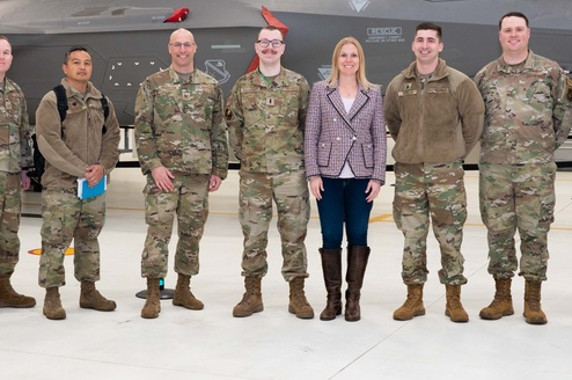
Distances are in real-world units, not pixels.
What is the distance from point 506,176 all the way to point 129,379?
106 inches

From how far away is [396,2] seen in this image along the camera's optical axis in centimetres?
889

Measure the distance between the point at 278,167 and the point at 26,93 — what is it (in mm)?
5768

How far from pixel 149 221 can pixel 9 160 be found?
0.97 m

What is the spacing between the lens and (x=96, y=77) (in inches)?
382

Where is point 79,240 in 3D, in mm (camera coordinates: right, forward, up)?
(-1342, 5630, -327)

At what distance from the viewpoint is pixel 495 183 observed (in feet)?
18.3

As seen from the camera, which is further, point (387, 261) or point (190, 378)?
point (387, 261)

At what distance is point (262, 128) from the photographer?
5553 millimetres

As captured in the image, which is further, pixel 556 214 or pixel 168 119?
pixel 556 214

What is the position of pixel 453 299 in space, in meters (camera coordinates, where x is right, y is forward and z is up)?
(1.05, 5.66, -0.69)

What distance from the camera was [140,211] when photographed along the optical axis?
436 inches

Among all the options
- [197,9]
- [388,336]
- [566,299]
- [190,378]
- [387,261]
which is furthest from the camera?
[197,9]

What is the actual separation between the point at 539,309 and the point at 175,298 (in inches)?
91.9

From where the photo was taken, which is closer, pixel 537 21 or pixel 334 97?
pixel 334 97

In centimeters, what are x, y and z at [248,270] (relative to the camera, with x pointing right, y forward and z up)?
(-25, 568, -52)

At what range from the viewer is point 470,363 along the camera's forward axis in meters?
4.67

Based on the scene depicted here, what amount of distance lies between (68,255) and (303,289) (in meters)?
2.61

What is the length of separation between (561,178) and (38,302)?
11557mm

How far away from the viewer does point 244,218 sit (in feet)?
18.4

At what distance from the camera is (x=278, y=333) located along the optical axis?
5.24 meters

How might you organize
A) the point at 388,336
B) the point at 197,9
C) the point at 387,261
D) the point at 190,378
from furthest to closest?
the point at 197,9, the point at 387,261, the point at 388,336, the point at 190,378

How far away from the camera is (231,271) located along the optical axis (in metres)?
7.17
